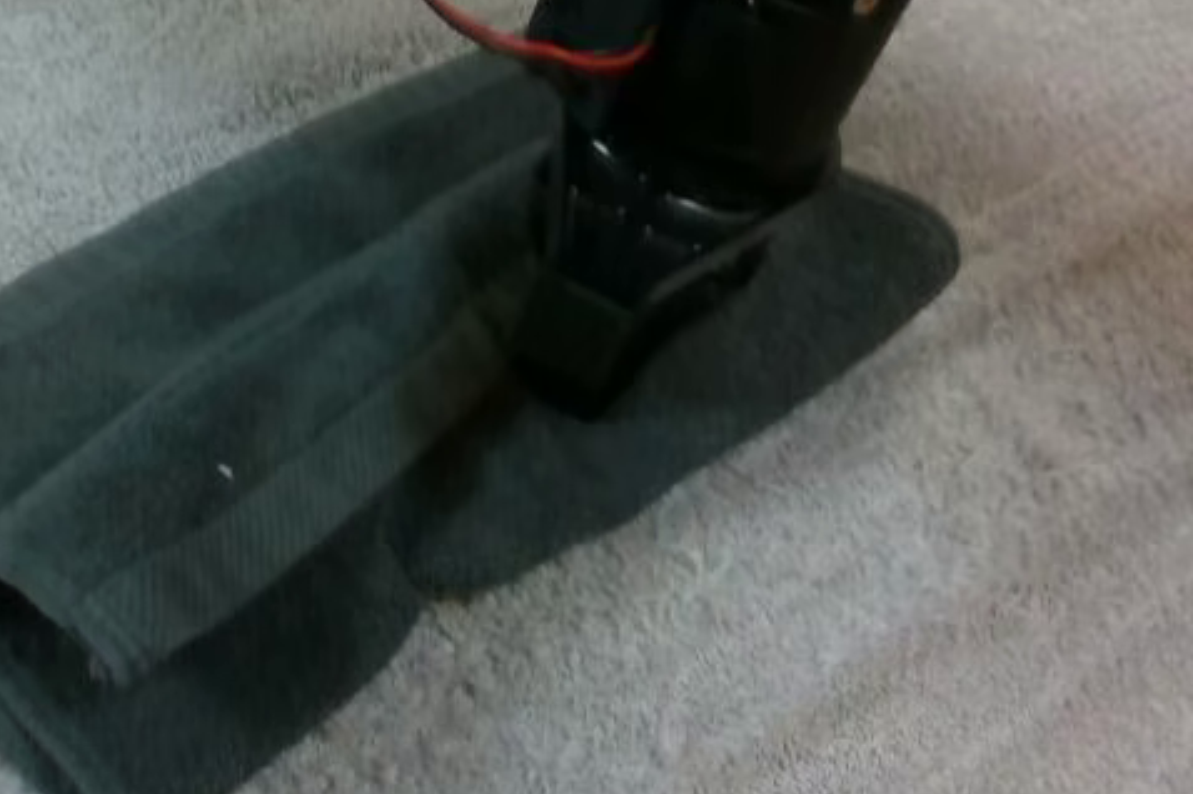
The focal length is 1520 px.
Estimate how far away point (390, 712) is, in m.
0.280
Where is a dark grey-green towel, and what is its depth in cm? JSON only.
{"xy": [158, 498], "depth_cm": 26.0}
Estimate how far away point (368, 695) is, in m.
0.280
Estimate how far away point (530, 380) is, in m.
0.309
